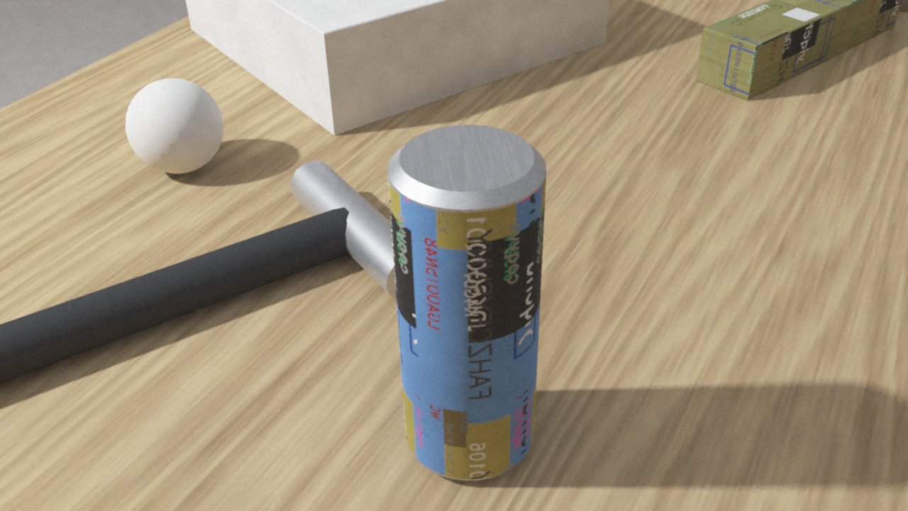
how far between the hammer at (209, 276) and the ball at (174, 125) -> about 127 mm
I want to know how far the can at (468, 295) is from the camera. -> about 304 mm
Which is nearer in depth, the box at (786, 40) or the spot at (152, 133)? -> the spot at (152, 133)
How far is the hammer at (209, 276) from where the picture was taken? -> about 441 mm
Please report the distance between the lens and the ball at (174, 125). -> about 526 mm
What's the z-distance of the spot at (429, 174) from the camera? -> about 294 mm
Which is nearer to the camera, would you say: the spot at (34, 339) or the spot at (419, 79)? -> the spot at (34, 339)
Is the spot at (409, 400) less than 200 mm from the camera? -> no
